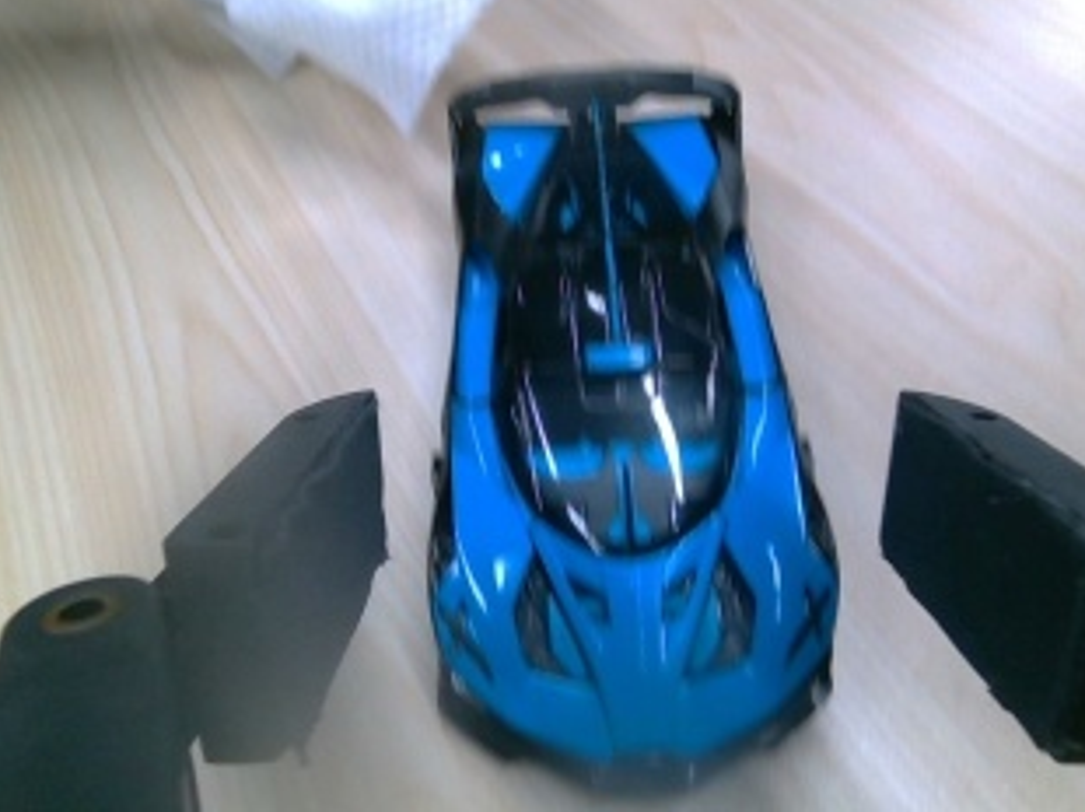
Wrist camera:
1. What's the grasp width for the blue toy car at (635, 568)? Roughly is fine.
roughly 6 cm
2. For the blue toy car at (635, 568) and the wipe at (376, 26), whose distance to the camera is larger?
the wipe
